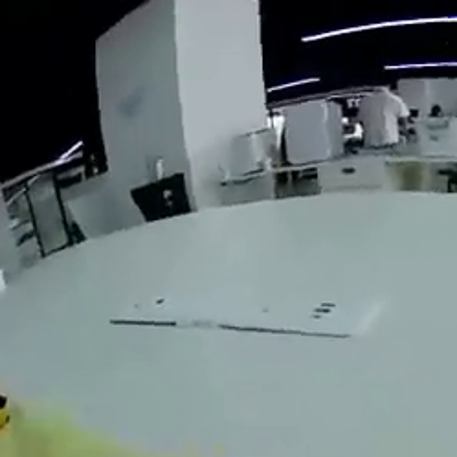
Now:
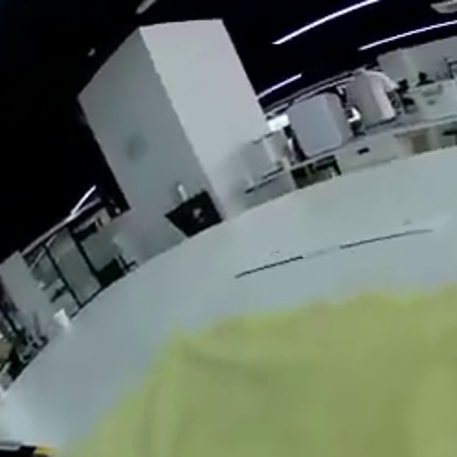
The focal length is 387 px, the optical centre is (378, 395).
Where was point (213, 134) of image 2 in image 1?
[207, 118]
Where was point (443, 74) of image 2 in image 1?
[456, 112]
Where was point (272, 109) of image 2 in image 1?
[280, 105]
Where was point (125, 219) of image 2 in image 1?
[102, 180]
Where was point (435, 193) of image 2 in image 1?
[386, 257]
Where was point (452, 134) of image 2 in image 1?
[445, 175]
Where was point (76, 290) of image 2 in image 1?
[43, 238]
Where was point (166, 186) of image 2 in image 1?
[145, 158]
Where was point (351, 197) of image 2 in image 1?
[292, 231]
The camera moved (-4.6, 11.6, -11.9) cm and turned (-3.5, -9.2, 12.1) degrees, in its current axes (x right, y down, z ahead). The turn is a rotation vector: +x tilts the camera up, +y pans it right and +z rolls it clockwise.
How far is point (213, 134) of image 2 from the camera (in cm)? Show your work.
Match in image 1: (207, 118)
Lens distortion: too large to triangulate
Estimated depth ≈ 217.6 cm
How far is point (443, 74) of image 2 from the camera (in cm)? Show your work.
Match in image 1: (456, 112)
Lens distortion: too large to triangulate
Estimated depth ≈ 457.0 cm
